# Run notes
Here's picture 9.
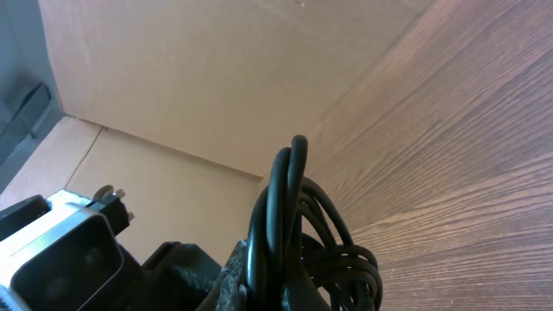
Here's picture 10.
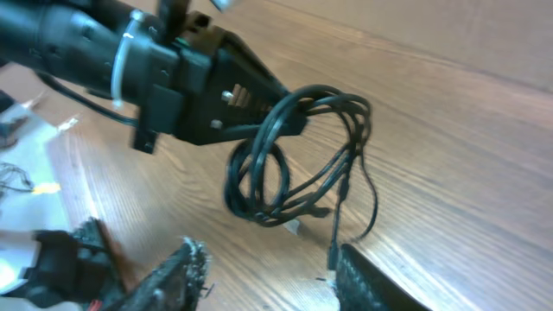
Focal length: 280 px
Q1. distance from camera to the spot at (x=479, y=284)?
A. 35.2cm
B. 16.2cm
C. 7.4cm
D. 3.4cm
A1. A. 35.2cm

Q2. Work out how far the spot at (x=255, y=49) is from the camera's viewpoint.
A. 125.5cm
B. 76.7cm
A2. B. 76.7cm

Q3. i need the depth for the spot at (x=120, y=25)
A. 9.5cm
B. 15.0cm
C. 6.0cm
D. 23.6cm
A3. B. 15.0cm

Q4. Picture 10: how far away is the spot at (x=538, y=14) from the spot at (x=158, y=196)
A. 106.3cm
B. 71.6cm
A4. B. 71.6cm

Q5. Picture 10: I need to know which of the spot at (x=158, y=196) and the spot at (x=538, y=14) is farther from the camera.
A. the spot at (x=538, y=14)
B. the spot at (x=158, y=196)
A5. B. the spot at (x=158, y=196)

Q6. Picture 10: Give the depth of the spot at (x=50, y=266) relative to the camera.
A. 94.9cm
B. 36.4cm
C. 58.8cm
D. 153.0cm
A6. B. 36.4cm

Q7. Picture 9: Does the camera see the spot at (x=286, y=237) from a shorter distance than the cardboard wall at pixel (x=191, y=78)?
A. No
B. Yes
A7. B. Yes

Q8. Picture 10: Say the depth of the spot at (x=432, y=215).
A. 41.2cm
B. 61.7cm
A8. A. 41.2cm

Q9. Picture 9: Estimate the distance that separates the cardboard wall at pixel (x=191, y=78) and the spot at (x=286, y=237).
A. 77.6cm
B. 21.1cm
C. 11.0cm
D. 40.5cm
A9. A. 77.6cm

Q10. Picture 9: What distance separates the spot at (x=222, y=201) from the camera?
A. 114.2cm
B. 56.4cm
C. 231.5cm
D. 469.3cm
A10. A. 114.2cm

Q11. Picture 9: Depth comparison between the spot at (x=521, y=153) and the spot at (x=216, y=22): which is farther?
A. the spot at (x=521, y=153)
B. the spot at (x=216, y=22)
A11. B. the spot at (x=216, y=22)

